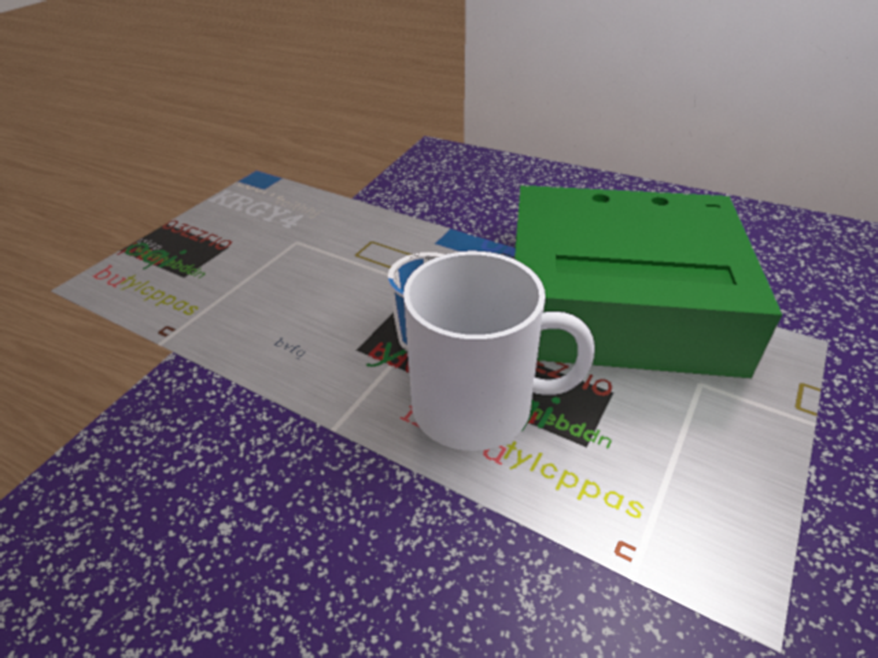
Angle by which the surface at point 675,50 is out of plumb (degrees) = 0
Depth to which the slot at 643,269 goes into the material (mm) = 5
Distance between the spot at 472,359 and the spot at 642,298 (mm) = 154
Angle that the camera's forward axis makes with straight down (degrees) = 48
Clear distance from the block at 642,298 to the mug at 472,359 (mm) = 12
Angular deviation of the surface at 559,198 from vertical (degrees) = 90
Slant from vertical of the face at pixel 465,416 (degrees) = 0
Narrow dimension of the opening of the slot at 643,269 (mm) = 24
